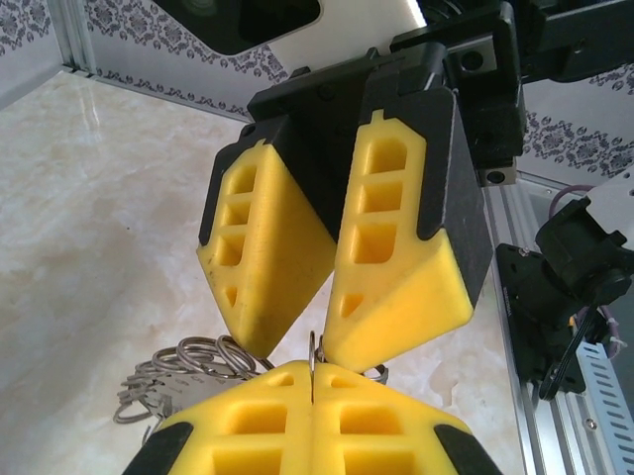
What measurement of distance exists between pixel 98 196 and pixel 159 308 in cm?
18.0

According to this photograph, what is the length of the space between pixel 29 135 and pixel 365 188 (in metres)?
0.583

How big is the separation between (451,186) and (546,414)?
40.4 centimetres

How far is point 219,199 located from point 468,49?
0.087 metres

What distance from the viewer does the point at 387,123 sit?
101mm

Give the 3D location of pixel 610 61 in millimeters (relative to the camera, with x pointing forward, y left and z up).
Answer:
(166, -129, 77)

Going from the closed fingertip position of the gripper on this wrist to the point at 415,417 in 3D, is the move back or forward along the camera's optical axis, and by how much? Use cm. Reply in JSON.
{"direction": "back", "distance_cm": 2.7}

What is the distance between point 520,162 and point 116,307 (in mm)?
665

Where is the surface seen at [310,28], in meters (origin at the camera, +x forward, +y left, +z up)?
(0.121, 0.000, 0.066)

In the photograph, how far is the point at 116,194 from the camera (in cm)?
47.1

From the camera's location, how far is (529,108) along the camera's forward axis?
614 millimetres

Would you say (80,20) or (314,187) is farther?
(80,20)

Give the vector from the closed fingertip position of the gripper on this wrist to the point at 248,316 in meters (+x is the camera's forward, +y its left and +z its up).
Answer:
(0.016, 0.018, 0.013)

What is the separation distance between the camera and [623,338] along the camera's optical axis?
469 mm

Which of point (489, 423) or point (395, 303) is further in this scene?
point (489, 423)

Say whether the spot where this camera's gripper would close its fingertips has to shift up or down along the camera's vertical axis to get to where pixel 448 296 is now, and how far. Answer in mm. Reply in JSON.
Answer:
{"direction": "up", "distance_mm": 21}

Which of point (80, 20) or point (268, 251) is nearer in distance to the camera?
point (268, 251)

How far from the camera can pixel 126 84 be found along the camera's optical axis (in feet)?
2.347

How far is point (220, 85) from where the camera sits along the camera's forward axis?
69.4cm

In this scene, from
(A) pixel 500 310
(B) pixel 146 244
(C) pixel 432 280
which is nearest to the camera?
(C) pixel 432 280

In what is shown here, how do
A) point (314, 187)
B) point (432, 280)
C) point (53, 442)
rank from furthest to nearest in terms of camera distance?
point (53, 442)
point (314, 187)
point (432, 280)

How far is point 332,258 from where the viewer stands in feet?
0.500

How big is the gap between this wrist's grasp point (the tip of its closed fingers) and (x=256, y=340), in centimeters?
2.5

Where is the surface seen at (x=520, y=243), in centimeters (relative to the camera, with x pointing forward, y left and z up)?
(55.6, -30.2, -0.5)

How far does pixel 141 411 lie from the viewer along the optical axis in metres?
0.316

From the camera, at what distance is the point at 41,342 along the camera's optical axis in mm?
338

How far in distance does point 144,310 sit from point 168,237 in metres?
0.096
